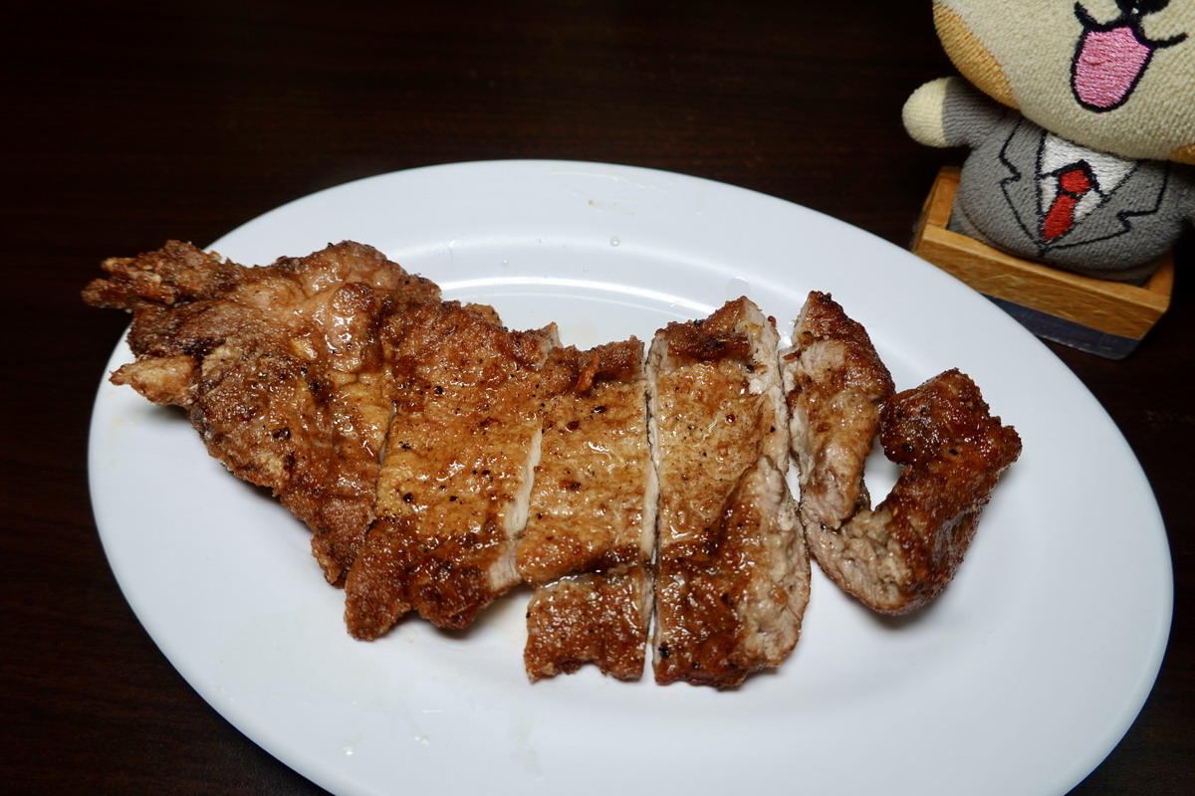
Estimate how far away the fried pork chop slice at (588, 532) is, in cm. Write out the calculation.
Edge pixels: (618, 341), (605, 673)
Physical size ≈ 8.2 cm
Apparent size = √((618 - 605)² + (673 - 341)²) = 332 px
Focal length ≈ 800 px
Distance = focal length · physical size / apparent size = 800 · 8.2 / 332 = 19.8 cm
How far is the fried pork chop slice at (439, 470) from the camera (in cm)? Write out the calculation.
Edge pixels: (448, 301), (372, 640)
Physical size ≈ 9.3 cm
Apparent size = √((448 - 372)² + (640 - 301)²) = 347 px
Distance = focal length · physical size / apparent size = 800 · 9.3 / 347 = 21.4 cm
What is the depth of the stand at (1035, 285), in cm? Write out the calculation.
Edge pixels: (918, 220), (1161, 318)
Physical size ≈ 8.1 cm
Apparent size = √((1161 - 918)² + (318 - 220)²) = 262 px
Distance = focal length · physical size / apparent size = 800 · 8.1 / 262 = 24.7 cm
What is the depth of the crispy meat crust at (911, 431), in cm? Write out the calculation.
Edge pixels: (795, 322), (1020, 454)
Physical size ≈ 6.9 cm
Apparent size = √((1020 - 795)² + (454 - 322)²) = 261 px
Distance = focal length · physical size / apparent size = 800 · 6.9 / 261 = 21.1 cm
